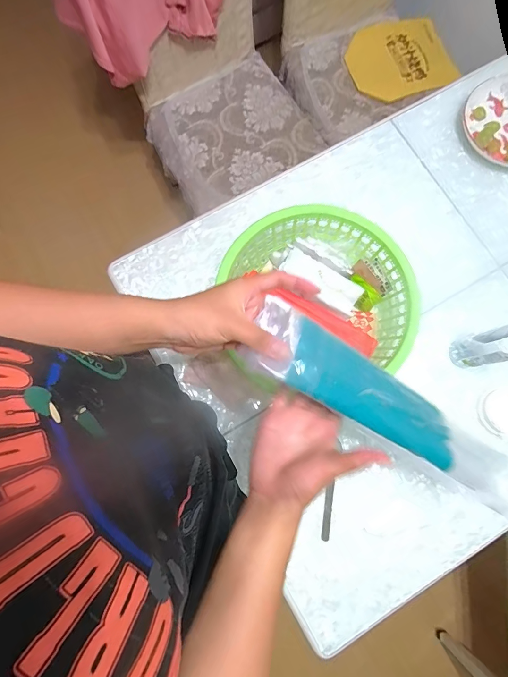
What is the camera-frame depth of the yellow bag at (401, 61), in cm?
110.9
